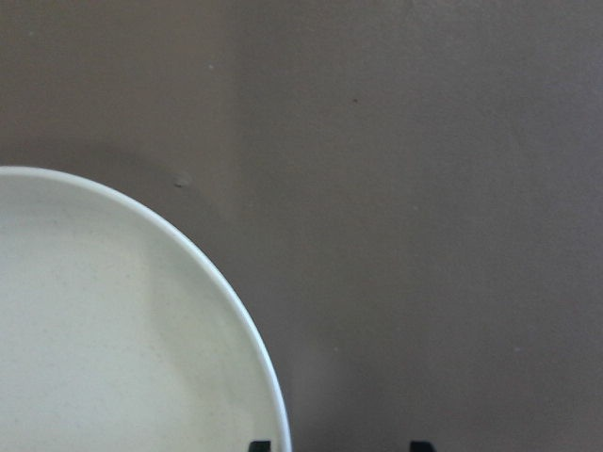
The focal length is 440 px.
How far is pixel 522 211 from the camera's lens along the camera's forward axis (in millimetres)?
154

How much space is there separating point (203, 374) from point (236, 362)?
0.015m

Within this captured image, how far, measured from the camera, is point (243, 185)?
0.549ft

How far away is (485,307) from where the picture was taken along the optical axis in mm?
157

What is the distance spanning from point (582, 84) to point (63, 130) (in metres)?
0.196

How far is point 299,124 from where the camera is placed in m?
0.163

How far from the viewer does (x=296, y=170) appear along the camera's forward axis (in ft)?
0.539

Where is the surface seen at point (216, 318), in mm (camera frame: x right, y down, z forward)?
(-33, 36, 167)

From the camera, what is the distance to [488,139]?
0.506ft

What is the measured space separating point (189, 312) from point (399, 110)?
11.0 cm

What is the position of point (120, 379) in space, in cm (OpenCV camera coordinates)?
(-7.3, 6.2, 17.4)

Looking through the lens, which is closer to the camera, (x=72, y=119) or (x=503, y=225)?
(x=503, y=225)

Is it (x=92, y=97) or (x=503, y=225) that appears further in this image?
(x=92, y=97)

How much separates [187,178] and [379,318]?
0.091 metres

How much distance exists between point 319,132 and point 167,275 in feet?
0.265

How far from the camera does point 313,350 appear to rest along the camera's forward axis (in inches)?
6.55

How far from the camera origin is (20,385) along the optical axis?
0.180 m

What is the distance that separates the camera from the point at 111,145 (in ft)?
0.572

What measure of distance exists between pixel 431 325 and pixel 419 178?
0.054 metres

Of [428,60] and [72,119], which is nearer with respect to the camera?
[428,60]

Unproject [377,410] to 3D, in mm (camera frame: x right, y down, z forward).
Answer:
(28, 70, 164)
